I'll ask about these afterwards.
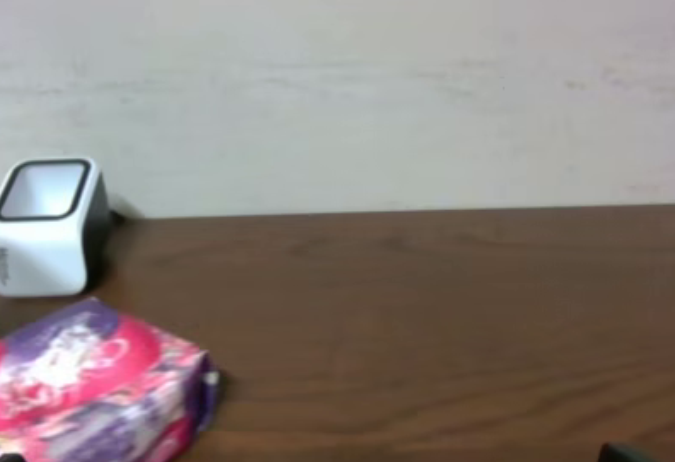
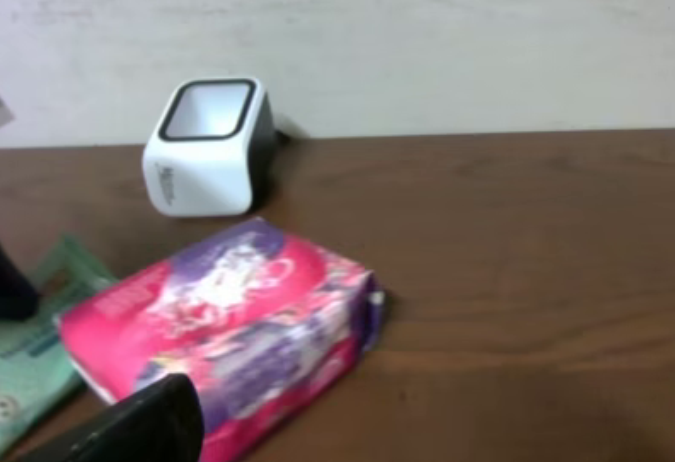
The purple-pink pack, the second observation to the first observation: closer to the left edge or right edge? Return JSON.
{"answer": "left edge"}

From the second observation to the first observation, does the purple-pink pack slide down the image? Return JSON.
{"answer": "yes"}

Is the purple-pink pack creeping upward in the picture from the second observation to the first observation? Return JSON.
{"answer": "no"}

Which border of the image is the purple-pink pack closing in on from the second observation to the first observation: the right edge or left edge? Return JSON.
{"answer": "left edge"}

